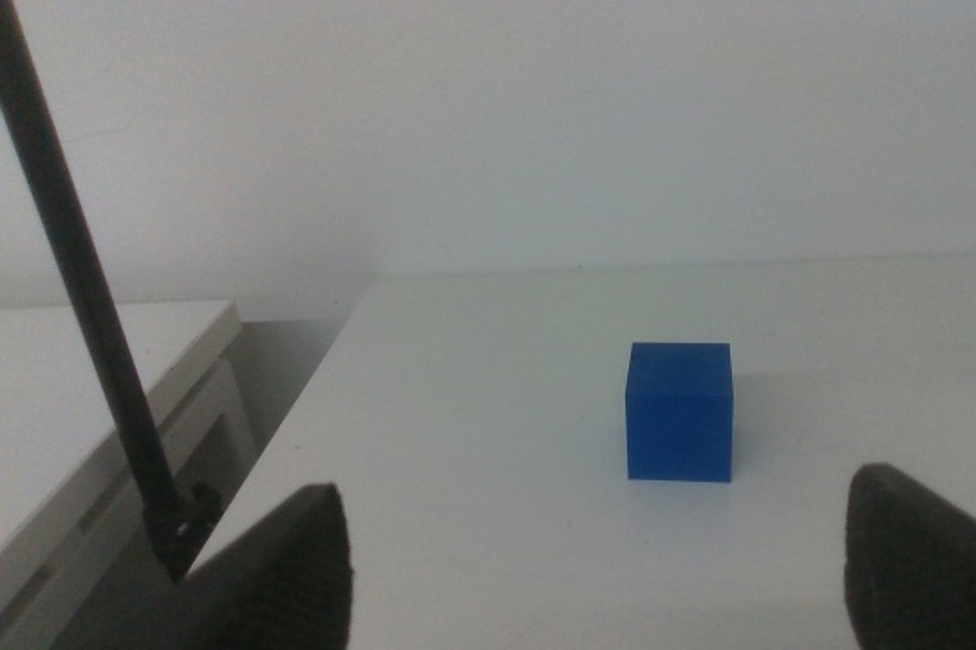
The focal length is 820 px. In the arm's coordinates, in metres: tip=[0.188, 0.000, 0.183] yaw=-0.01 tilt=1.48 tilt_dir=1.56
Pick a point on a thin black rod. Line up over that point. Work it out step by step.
Thin black rod: at (91, 309)
Where the gripper would land: below the image
Gap right in the image ≈ -0.249 m
Gap up in the image ≈ 0.283 m
Image right, in the arm's axes = (cos(yaw), sin(yaw)) = (cos(-0.01), sin(-0.01)) = (1.000, -0.010)
Image up, in the arm's axes = (-sin(yaw), cos(yaw)) = (0.010, 1.000)
Move = gap right × image right + gap up × image up = -0.249 × (1.000, -0.010) + 0.283 × (0.010, 1.000) = (-0.246, 0.285) m
New position = tip + move = (0.188, 0.000) + (-0.246, 0.285) = (-0.058, 0.285) m
Length of the move = √((-0.246)² + 0.285²) = 0.376 m
Lined up before the move (within 0.02 m)? 0.376 ≥ 0.02, so no
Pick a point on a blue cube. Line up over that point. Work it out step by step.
Blue cube: at (682, 414)
Where the gripper would land: below the image
Gap right in the image ≈ 0.042 m
Gap up in the image ≈ 0.236 m
Image right, in the arm's axes = (cos(yaw), sin(yaw)) = (cos(-0.01), sin(-0.01)) = (1.000, -0.010)
Image up, in the arm's axes = (-sin(yaw), cos(yaw)) = (0.010, 1.000)
Move = gap right × image right + gap up × image up = 0.042 × (1.000, -0.010) + 0.236 × (0.010, 1.000) = (0.044, 0.236) m
New position = tip + move = (0.188, 0.000) + (0.044, 0.236) = (0.232, 0.236) m
Length of the move = √(0.044² + 0.236²) = 0.240 m
Lined up before the move (within 0.02 m)? 0.240 ≥ 0.02, so no
